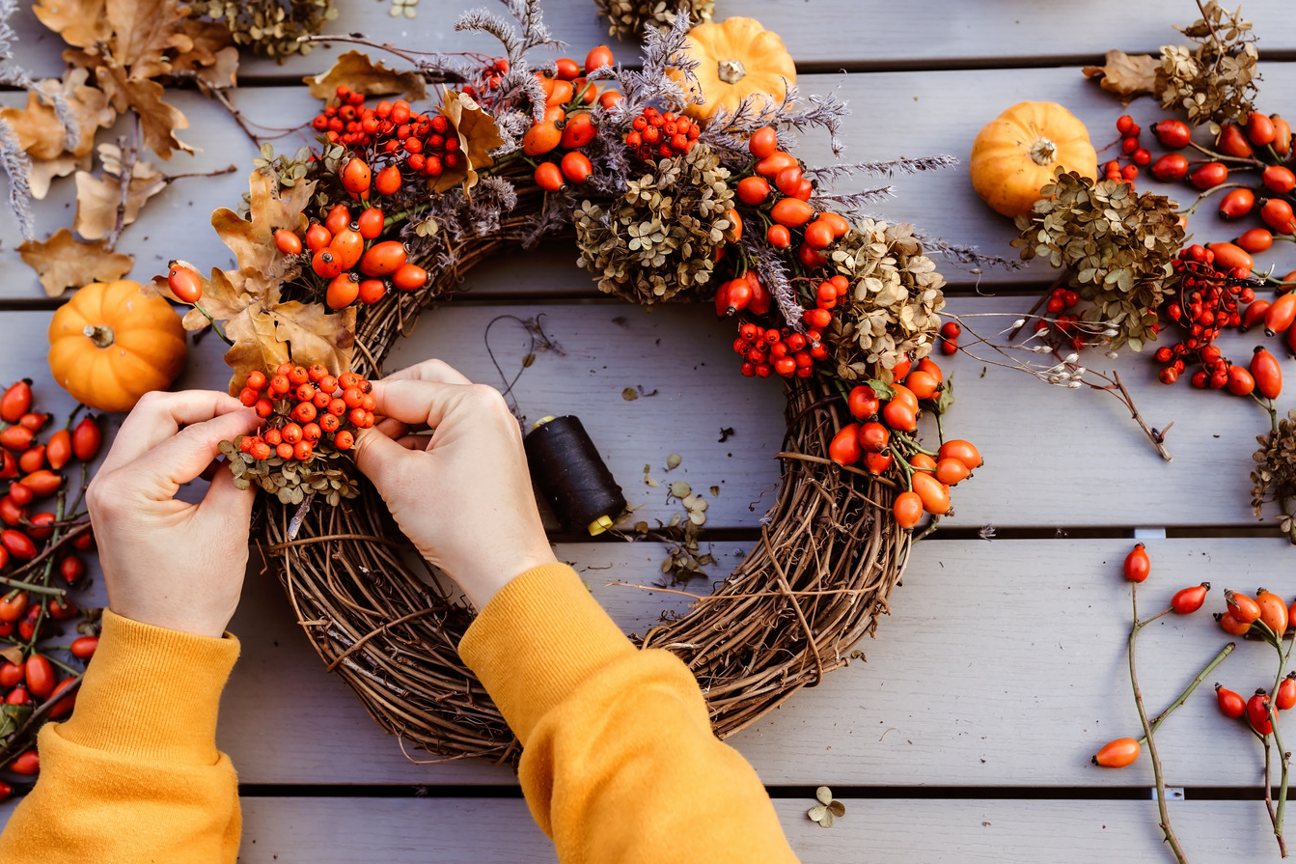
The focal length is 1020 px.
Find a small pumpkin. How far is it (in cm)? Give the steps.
Position in the image: (115, 345)
Endpoints: (48, 351), (186, 339)
Size in the image = √((186 − 48)² + (351 − 339)²) = 139 px
Real size ≈ 7.0 cm
Distance = focal length × real size / size in the image = 1020 × 7.0 / 139 = 51.4 cm
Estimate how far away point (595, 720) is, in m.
0.395
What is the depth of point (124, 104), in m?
0.564
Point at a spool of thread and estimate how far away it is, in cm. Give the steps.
Position in the image: (573, 475)
Endpoints: (539, 421), (606, 529)
Size in the image = √((606 − 539)² + (529 − 421)²) = 127 px
Real size ≈ 6.2 cm
Distance = focal length × real size / size in the image = 1020 × 6.2 / 127 = 49.8 cm
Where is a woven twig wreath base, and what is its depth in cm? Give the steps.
Position in the image: (720, 633)
Endpoints: (308, 633), (900, 564)
Size in the image = √((900 − 308)² + (633 − 564)²) = 596 px
Real size ≈ 27.7 cm
Distance = focal length × real size / size in the image = 1020 × 27.7 / 596 = 47.4 cm
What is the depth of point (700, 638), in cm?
46.9
